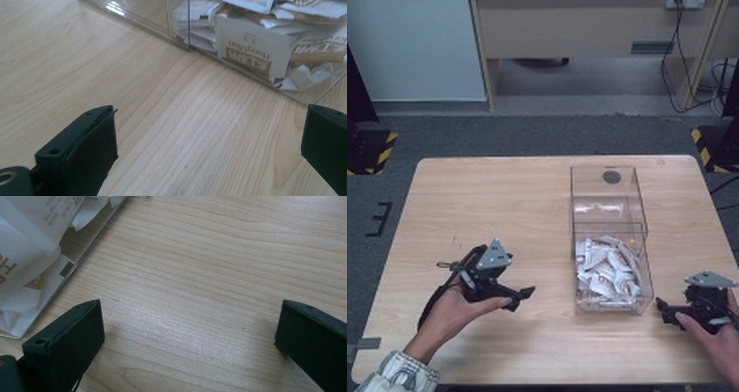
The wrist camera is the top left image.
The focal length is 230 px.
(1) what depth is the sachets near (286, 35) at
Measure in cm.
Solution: I'd say 16.2cm.
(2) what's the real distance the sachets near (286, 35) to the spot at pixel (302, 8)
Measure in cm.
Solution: Around 4.1cm.
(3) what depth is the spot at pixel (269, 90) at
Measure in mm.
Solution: Maybe 211mm.
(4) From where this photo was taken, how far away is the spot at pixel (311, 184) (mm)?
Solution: It's about 163mm away.
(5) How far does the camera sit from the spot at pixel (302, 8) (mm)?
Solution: Around 180mm.
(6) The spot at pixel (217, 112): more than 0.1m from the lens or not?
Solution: yes
